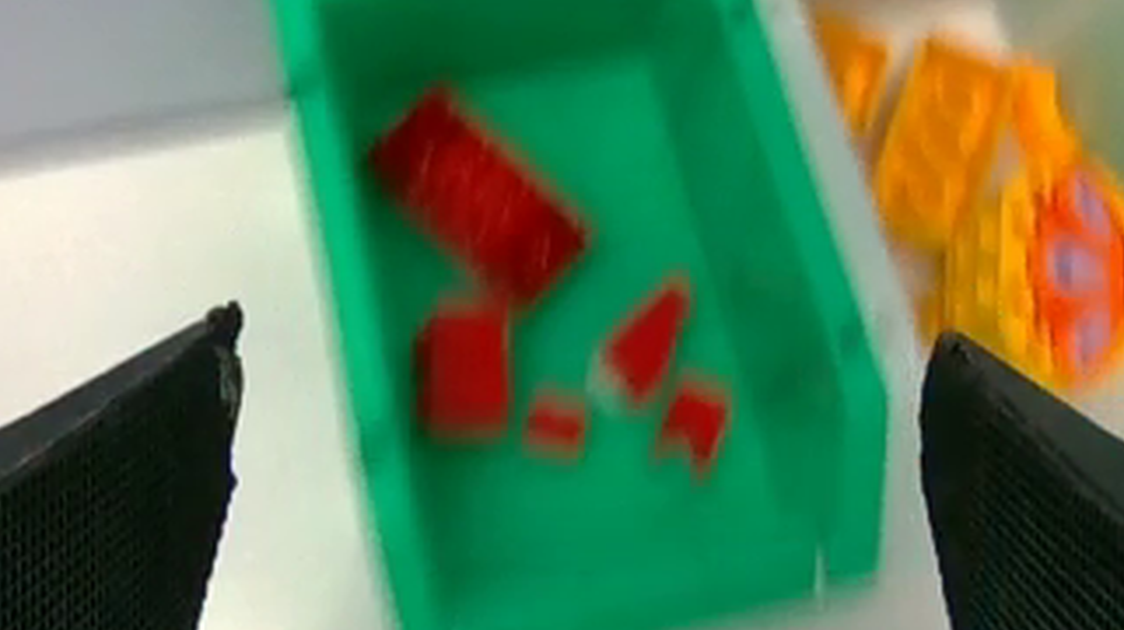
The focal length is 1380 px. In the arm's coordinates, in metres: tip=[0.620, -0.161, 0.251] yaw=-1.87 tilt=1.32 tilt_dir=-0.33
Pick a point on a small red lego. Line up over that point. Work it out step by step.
Small red lego: at (467, 334)
Going straight down, the gripper lands at: (492, 600)
Gap right in the image ≈ -0.010 m
Gap up in the image ≈ 0.067 m
Image right, in the arm's axes = (cos(yaw), sin(yaw)) = (cos(-1.87), sin(-1.87)) = (-0.295, -0.956)
Image up, in the arm's axes = (-sin(yaw), cos(yaw)) = (0.956, -0.295)
Move = gap right × image right + gap up × image up = -0.010 × (-0.295, -0.956) + 0.067 × (0.956, -0.295) = (0.067, -0.010) m
Target = tip + move = (0.620, -0.161) + (0.067, -0.010) = (0.687, -0.171) m
Distance to move = √(0.067² + (-0.010)²) = 0.068 m
Already lined up (within 0.02 m)? 0.068 ≥ 0.02, so no
